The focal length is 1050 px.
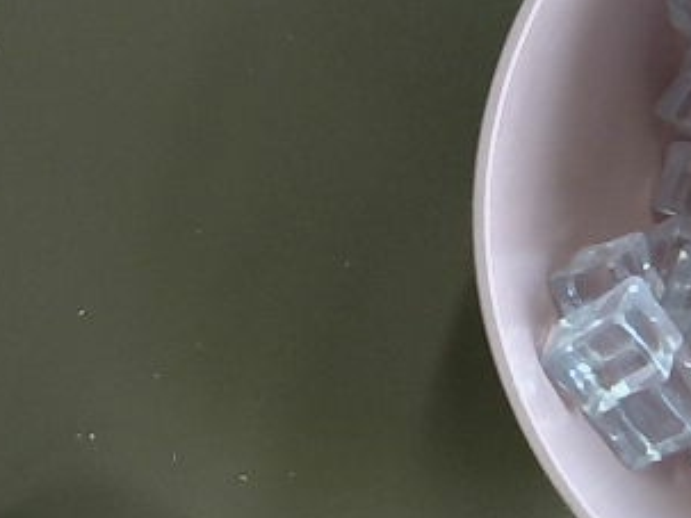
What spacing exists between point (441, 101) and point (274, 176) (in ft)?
0.185

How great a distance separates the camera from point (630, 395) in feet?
0.780

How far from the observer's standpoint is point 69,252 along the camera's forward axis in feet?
1.137

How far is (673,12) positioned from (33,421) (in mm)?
232

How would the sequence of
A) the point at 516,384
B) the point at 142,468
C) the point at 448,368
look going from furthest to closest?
the point at 142,468 → the point at 448,368 → the point at 516,384

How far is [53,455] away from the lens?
0.347 metres

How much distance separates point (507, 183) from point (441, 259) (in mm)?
94

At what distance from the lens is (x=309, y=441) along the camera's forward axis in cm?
32.7

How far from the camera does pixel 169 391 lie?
1.108 ft

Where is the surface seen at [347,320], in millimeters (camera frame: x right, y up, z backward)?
(1, -19, -324)

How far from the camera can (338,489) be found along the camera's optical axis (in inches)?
12.75

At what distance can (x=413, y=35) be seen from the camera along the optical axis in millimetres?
320

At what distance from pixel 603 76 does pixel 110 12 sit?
16.6 centimetres

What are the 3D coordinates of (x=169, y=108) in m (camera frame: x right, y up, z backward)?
(-0.054, 0.047, -0.339)

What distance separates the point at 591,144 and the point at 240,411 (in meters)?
0.140

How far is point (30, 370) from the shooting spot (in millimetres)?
349

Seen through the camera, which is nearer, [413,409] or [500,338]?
[500,338]

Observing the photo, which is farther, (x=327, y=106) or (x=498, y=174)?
(x=327, y=106)

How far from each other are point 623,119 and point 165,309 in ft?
0.505

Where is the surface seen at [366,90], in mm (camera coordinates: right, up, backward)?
(6, 51, -324)

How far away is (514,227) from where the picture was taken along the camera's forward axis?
232mm

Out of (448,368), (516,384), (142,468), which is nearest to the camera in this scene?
(516,384)

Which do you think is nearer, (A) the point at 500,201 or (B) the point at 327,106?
(A) the point at 500,201
